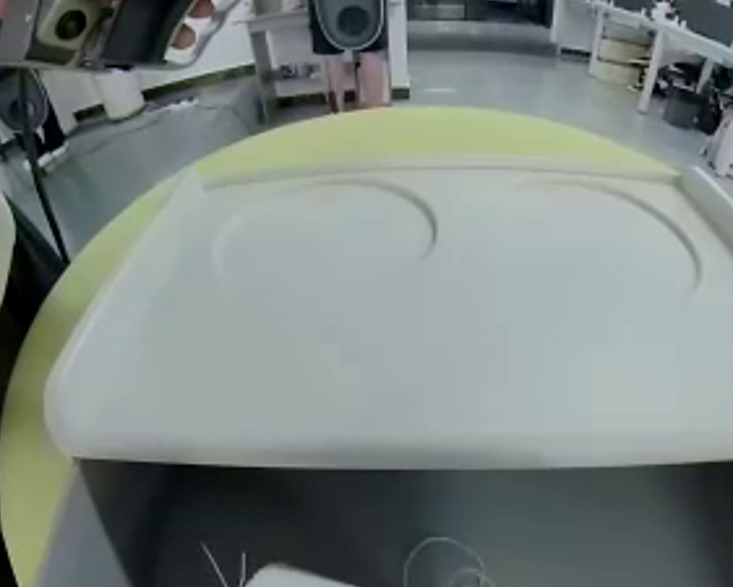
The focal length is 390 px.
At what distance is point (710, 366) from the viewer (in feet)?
0.324

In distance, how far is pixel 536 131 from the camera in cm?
43.6

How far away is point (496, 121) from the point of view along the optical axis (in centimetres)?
45.6

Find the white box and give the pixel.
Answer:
(447,327)

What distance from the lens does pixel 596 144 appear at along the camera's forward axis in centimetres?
41.2
